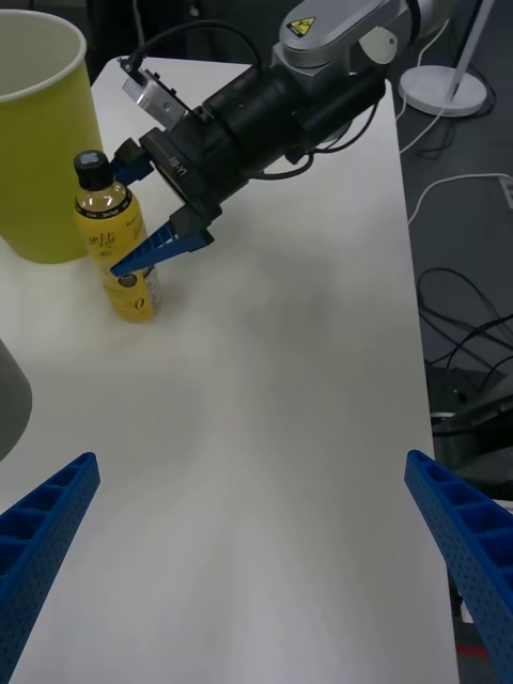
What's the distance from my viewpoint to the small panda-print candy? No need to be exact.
No small panda-print candy in this image.
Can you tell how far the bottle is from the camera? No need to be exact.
~0.42 metres.
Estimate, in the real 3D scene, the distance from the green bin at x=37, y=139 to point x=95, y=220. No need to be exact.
~0.11 metres.
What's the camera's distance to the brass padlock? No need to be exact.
Not in the image.
